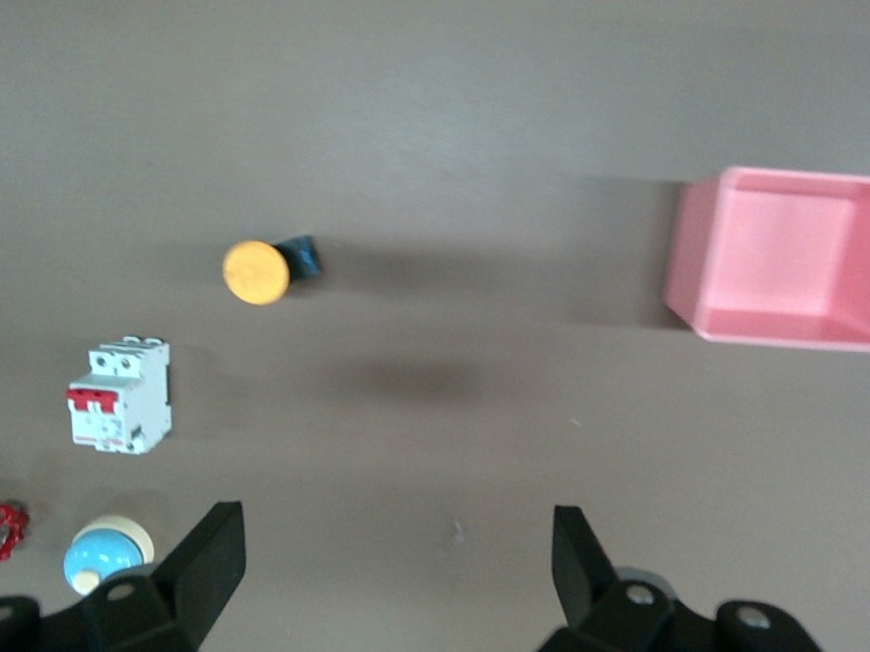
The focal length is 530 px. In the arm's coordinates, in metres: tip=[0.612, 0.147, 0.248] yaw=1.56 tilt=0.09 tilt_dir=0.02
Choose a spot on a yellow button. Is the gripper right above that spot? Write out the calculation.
Yellow button: pixel (254, 265)
Where the gripper would land: (420, 337)
Error right in the image ~ -0.098 m
Error up in the image ~ 0.065 m
Image right, in the arm's axes = (cos(yaw), sin(yaw)) = (cos(1.56), sin(1.56)) = (0.011, 1.000)
Image up, in the arm's axes = (-sin(yaw), cos(yaw)) = (-1.000, 0.011)
Move = error right * image right + error up * image up = -0.098 * (0.011, 1.000) + 0.065 * (-1.000, 0.011) = (-0.066, -0.097) m
New position = tip + move = (0.612, 0.147) + (-0.066, -0.097) = (0.546, 0.050) m
Distance to move = sqrt((-0.066)**2 + (-0.097)**2) = 0.117 m
Lined up (within 0.02 m)? 0.117 >= 0.02, so no
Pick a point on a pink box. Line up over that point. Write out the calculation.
Pink box: pixel (771, 243)
Where the gripper would land: (420, 337)
Error right in the image ~ 0.268 m
Error up in the image ~ 0.069 m
Image right, in the arm's axes = (cos(yaw), sin(yaw)) = (cos(1.56), sin(1.56)) = (0.011, 1.000)
Image up, in the arm's axes = (-sin(yaw), cos(yaw)) = (-1.000, 0.011)
Move = error right * image right + error up * image up = 0.268 * (0.011, 1.000) + 0.069 * (-1.000, 0.011) = (-0.066, 0.269) m
New position = tip + move = (0.612, 0.147) + (-0.066, 0.269) = (0.546, 0.416) m
Distance to move = sqrt((-0.066)**2 + 0.269**2) = 0.277 m
Lined up before moving (within 0.02 m)? 0.277 >= 0.02, so no
